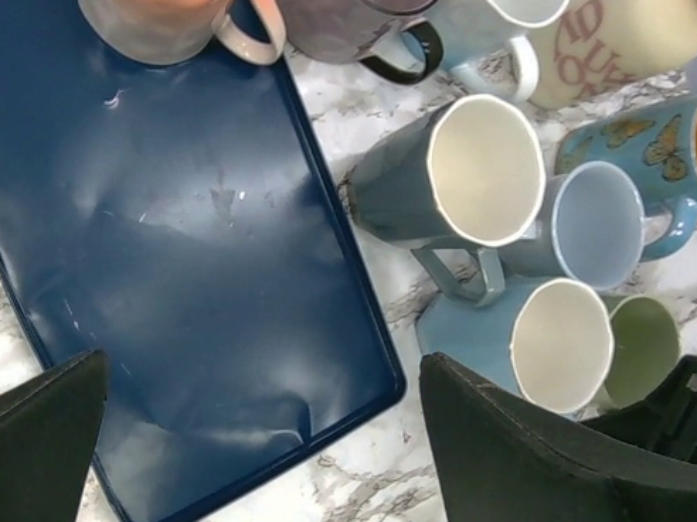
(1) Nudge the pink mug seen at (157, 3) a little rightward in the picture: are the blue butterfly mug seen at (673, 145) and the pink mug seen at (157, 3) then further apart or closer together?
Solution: closer together
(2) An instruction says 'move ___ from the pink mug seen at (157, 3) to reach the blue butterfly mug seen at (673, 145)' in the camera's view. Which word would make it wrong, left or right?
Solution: left
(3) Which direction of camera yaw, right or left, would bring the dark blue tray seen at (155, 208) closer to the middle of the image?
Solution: left
